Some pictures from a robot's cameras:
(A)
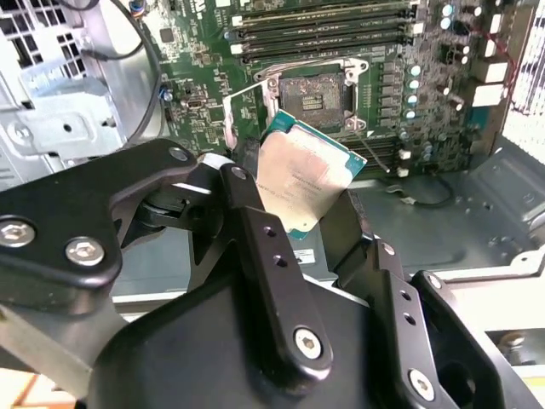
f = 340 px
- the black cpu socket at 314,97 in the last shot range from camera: 315 millimeters.
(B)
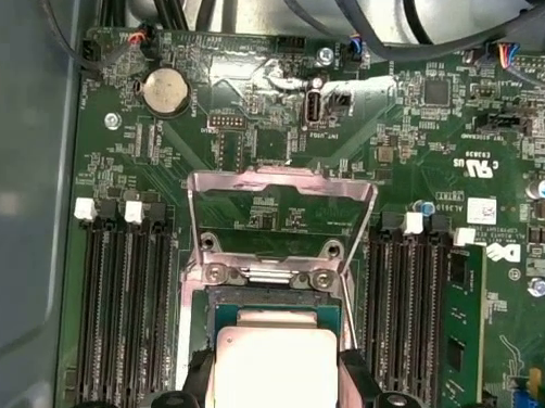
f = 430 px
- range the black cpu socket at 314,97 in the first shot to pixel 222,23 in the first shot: 102 millimeters.
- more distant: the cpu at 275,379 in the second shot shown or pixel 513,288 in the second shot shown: Pixel 513,288 in the second shot shown.
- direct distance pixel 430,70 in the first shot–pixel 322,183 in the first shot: 225 millimeters.
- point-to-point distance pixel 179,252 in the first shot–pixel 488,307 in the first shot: 254 millimeters.
